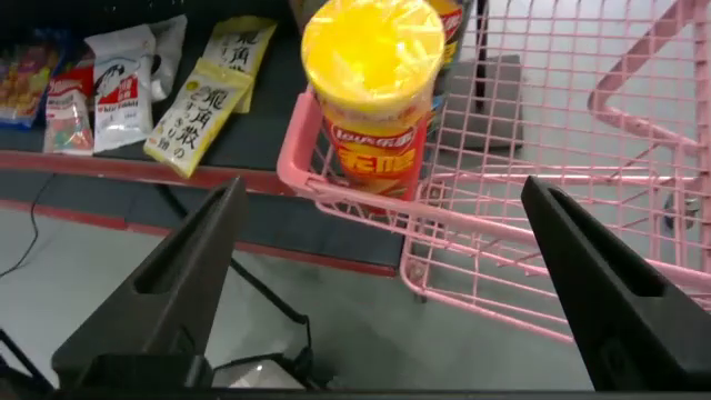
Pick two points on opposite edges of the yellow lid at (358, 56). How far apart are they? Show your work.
Actual size ≈ 6.5 cm
Edge pixels: (302, 56), (441, 56)
Size in the image = 441 - 302 = 139 px
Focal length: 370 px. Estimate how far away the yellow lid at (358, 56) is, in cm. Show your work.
Depth = focal length * actual size / size in the image = 370 * 6.5 / 139 = 17.3 cm
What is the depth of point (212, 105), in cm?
59.0
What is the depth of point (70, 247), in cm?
130.8
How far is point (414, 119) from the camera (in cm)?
19.6
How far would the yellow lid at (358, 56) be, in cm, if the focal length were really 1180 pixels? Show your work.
Depth = focal length * actual size / size in the image = 1180 * 6.5 / 139 = 55.2 cm
